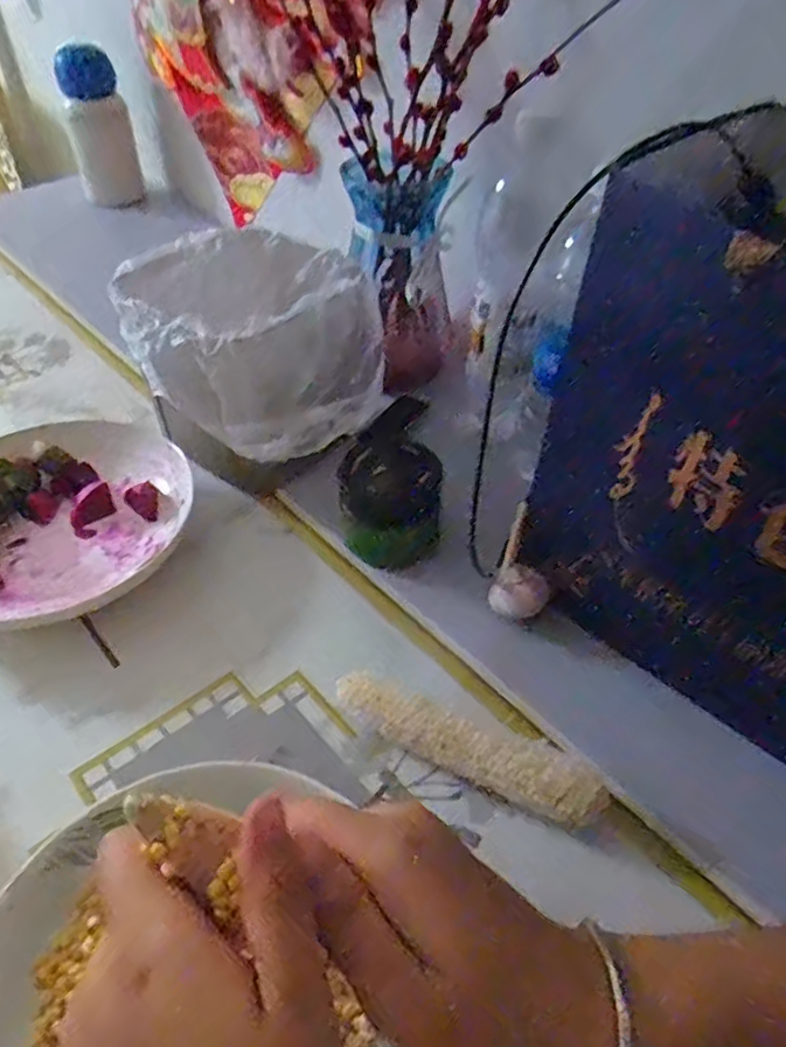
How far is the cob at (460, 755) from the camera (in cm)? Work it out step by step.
Edges: (338, 680), (605, 811)
Real size ≈ 16.5 cm
Size in pixels = √((605 − 338)² + (811 − 680)²) = 297 px
Focal length ≈ 680 px
Depth = focal length × real size / size in pixels = 680 × 16.5 / 297 = 37.8 cm
